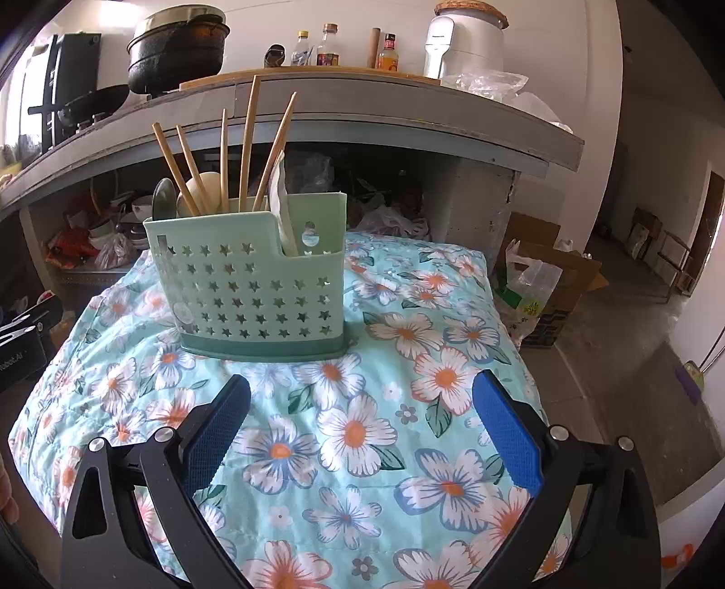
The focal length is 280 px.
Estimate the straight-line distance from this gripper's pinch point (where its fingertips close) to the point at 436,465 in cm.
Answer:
11.2

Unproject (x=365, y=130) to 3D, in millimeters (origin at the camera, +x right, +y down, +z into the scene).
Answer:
(11, -272, 390)

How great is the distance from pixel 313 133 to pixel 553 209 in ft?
3.64

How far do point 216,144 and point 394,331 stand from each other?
1.423 ft

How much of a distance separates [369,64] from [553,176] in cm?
85.1

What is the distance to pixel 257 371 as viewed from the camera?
0.785 ft

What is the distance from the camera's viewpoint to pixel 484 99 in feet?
1.03

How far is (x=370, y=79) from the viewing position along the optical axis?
1.009ft

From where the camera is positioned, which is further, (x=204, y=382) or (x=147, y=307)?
(x=147, y=307)

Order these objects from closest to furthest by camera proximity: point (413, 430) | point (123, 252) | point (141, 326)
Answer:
point (413, 430)
point (141, 326)
point (123, 252)

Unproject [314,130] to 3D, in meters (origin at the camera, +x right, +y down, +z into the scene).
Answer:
(-0.073, -0.275, 0.389)

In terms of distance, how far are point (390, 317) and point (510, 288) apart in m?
0.47

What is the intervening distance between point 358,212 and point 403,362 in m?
0.57

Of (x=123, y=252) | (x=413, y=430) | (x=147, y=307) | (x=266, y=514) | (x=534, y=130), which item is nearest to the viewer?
(x=266, y=514)

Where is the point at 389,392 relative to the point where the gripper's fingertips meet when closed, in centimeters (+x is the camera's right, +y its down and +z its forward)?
(2.4, 4.2, 9.8)

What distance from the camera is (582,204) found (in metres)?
0.95

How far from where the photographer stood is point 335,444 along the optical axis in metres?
0.19

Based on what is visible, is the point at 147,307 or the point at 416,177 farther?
the point at 416,177

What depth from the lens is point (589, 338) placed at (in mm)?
1072

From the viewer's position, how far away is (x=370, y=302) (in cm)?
32.8

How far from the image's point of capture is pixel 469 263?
1.494ft

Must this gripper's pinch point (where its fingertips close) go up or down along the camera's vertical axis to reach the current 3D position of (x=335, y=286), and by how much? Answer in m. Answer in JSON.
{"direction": "up", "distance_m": 0.047}

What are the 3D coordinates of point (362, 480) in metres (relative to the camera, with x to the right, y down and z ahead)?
(0.002, 0.131, 0.172)

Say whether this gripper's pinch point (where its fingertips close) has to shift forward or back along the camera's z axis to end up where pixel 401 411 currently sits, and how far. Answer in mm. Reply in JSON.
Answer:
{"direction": "forward", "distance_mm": 84}

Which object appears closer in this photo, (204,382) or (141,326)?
(204,382)

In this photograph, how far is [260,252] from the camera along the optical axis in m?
0.20

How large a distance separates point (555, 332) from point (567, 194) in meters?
0.62
